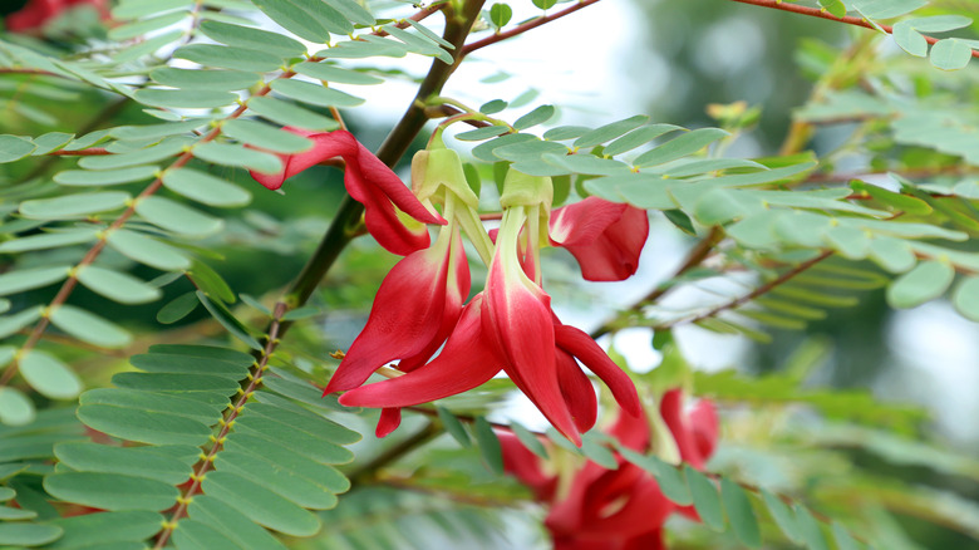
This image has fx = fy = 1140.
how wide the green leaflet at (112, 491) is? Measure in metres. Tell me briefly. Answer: The green leaflet at (112, 491) has a width of 0.009 metres.
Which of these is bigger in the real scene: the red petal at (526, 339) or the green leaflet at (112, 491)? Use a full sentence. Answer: In reality, between the red petal at (526, 339) and the green leaflet at (112, 491), the bigger object is the red petal.
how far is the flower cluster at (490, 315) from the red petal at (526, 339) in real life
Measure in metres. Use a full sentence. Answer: As the crow flies, the red petal at (526, 339) to the flower cluster at (490, 315) is 0.012 metres.
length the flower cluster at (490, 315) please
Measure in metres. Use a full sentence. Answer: Physically, the flower cluster at (490, 315) is about 0.119 metres in length.
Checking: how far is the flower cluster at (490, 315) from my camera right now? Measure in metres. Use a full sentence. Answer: The z-distance from the camera to the flower cluster at (490, 315) is 0.297 metres.
